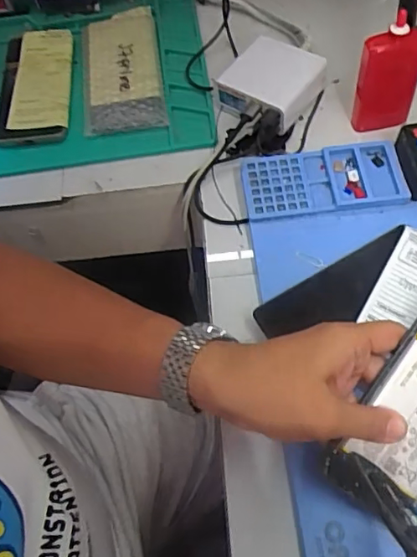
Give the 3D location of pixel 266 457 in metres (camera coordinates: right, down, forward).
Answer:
(0.044, 0.136, 0.416)

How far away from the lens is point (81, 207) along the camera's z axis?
572 millimetres

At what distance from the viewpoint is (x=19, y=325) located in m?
0.41

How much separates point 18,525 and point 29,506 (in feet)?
0.05

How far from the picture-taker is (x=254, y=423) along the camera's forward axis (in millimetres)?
346

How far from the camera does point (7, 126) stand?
601 millimetres

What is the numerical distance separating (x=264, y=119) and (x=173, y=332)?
26.5 cm

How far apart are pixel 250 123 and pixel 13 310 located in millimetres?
296

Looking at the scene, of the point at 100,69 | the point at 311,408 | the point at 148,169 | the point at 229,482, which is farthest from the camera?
the point at 100,69

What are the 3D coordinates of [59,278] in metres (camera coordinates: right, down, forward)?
(-0.115, 0.000, 0.430)

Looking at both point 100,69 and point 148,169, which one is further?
point 100,69

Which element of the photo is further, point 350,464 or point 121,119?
point 121,119

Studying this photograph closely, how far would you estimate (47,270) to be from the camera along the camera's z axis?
0.44 metres

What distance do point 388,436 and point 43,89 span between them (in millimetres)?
512

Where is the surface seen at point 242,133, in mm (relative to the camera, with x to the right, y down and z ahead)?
(35, -148, 561)

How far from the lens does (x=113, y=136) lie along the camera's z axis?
1.914 ft

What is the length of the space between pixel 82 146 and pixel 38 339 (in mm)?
251

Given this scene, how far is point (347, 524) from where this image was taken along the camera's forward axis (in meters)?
0.38

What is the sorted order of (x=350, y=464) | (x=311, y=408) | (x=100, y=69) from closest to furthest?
(x=311, y=408) → (x=350, y=464) → (x=100, y=69)

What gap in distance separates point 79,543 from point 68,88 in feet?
1.52

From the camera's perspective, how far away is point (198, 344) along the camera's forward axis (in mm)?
370

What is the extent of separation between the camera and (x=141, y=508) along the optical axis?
586 mm

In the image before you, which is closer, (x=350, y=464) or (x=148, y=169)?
(x=350, y=464)
